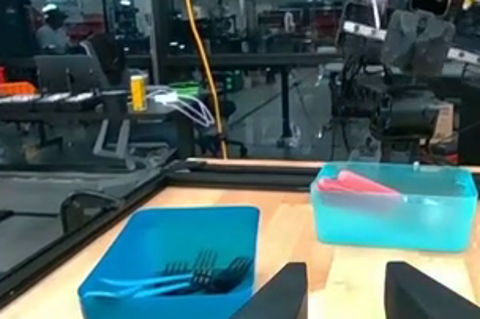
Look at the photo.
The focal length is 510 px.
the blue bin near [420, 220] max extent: 177 mm
